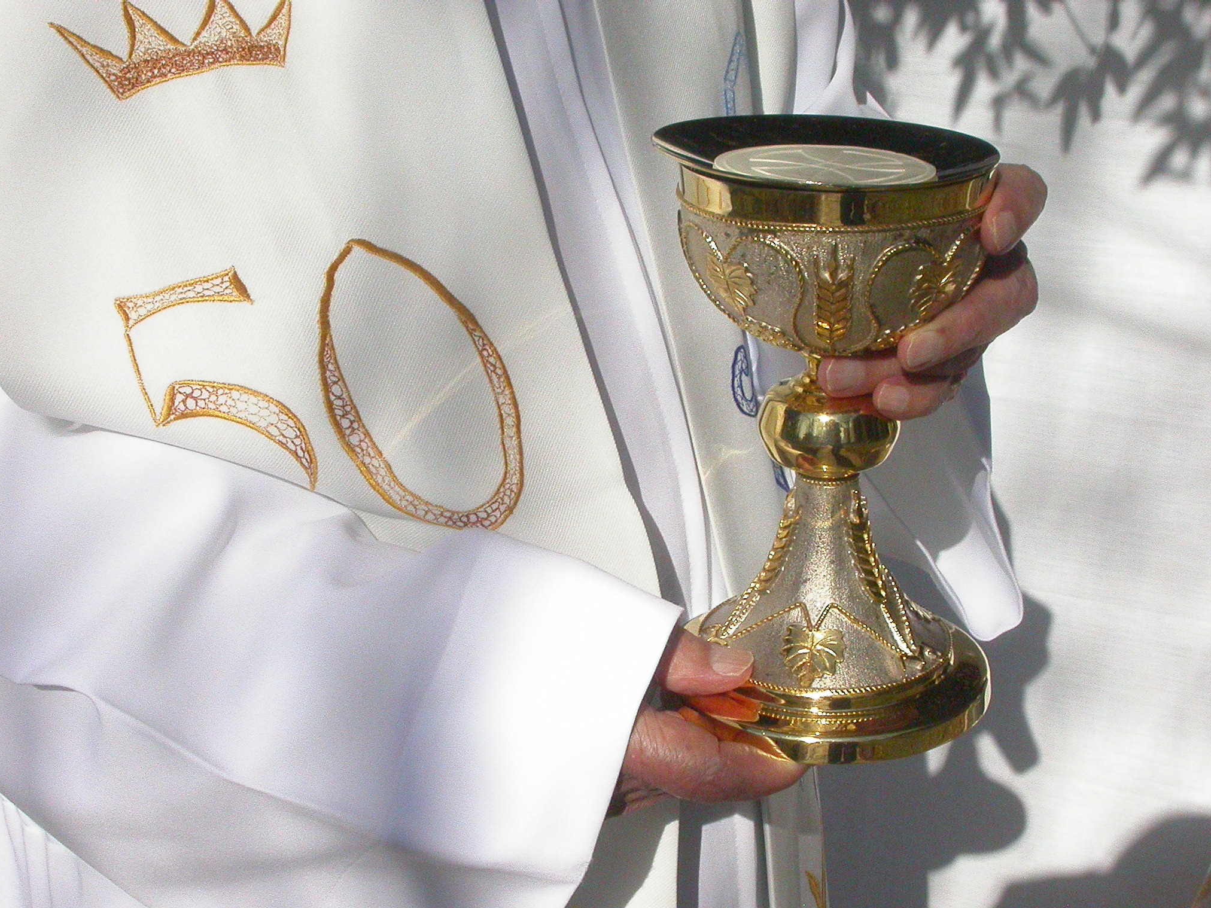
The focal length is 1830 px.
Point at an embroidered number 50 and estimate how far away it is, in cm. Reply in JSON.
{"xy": [334, 395], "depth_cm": 60.3}
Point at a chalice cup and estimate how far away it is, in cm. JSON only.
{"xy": [824, 295], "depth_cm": 60.0}
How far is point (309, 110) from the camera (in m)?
0.60
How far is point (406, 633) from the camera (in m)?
0.57
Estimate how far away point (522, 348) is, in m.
0.64
